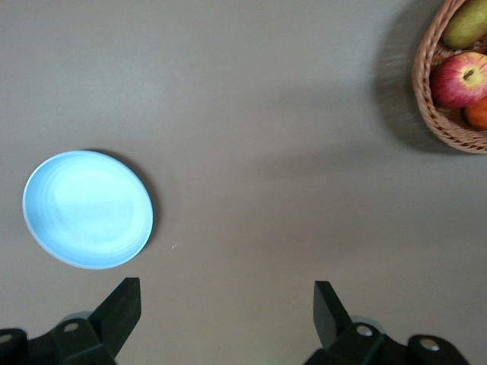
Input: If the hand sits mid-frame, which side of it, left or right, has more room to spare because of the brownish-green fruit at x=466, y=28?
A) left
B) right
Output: A)
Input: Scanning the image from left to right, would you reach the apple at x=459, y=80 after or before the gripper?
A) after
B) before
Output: A)
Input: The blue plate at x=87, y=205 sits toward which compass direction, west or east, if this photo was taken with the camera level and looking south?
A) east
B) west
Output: A)
